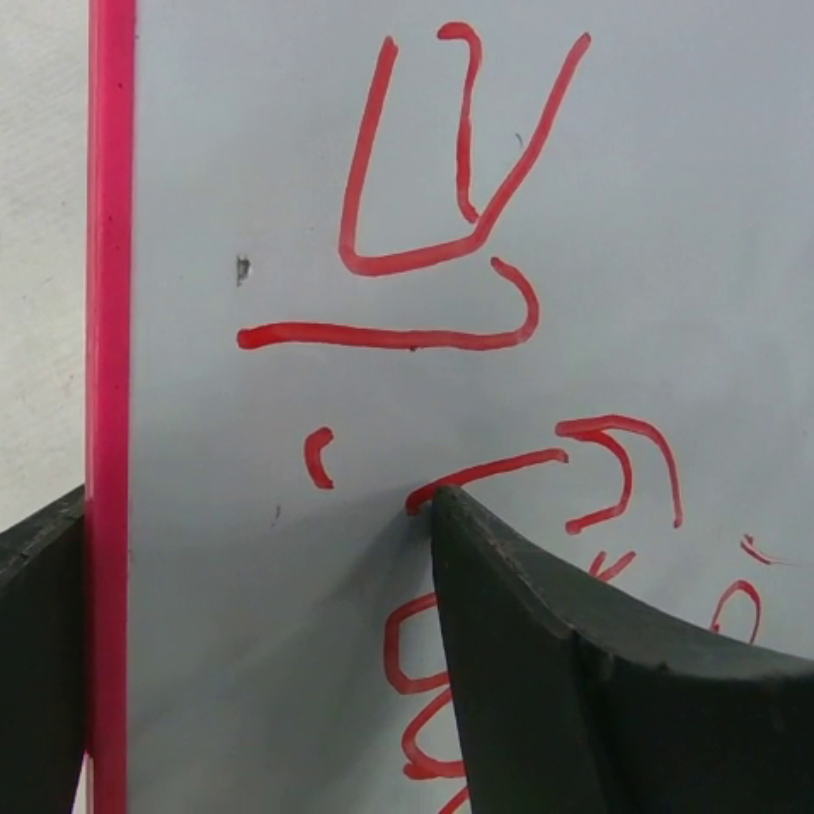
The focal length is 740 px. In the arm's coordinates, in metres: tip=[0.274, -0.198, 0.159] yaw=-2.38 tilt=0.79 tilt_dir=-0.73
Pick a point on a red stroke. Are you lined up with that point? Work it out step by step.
Red stroke: at (552, 455)
Spot straight below the gripper: (275, 498)
Gap right in the picture ≈ 0.061 m
Gap up in the picture ≈ 0.006 m
Picture right, in the arm's axes = (cos(yaw), sin(yaw)) = (cos(-2.38), sin(-2.38)) = (-0.724, -0.690)
Picture up, in the arm's axes = (-sin(yaw), cos(yaw)) = (0.690, -0.724)
Move = gap right × picture right + gap up × picture up = 0.061 × (-0.724, -0.690) + 0.006 × (0.690, -0.724) = (-0.040, -0.046) m
Target = tip + move = (0.274, -0.198) + (-0.040, -0.046) = (0.234, -0.244) m
Length of the move = √((-0.040)² + (-0.046)²) = 0.061 m
Lined up (within 0.02 m)? 0.061 ≥ 0.02, so no
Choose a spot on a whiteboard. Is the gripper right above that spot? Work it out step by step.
Whiteboard: at (508, 234)
Spot straight below the gripper: (275, 498)
Gap right in the picture ≈ 0.047 m
Gap up in the picture ≈ 0.053 m
Picture right, in the arm's axes = (cos(yaw), sin(yaw)) = (cos(-2.38), sin(-2.38)) = (-0.724, -0.690)
Picture up, in the arm's axes = (-sin(yaw), cos(yaw)) = (0.690, -0.724)
Move = gap right × picture right + gap up × picture up = 0.047 × (-0.724, -0.690) + 0.053 × (0.690, -0.724) = (0.003, -0.071) m
Target = tip + move = (0.274, -0.198) + (0.003, -0.071) = (0.277, -0.269) m
Length of the move = √(0.003² + (-0.071)²) = 0.071 m
Lined up (within 0.02 m)? 0.071 ≥ 0.02, so no
